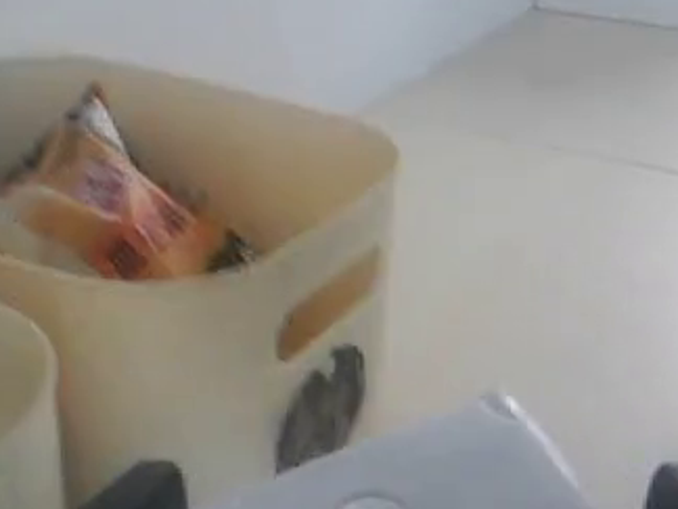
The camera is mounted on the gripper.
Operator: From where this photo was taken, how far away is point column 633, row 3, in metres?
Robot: About 1.15 metres from the camera.
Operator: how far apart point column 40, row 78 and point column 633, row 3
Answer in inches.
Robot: That's roughly 31 inches.
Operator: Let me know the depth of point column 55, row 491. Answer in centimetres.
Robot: It's roughly 30 centimetres from the lens.
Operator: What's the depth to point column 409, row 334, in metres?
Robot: Roughly 0.58 metres.
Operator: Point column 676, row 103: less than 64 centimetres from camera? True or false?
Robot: false
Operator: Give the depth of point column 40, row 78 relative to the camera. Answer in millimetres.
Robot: 545 millimetres.
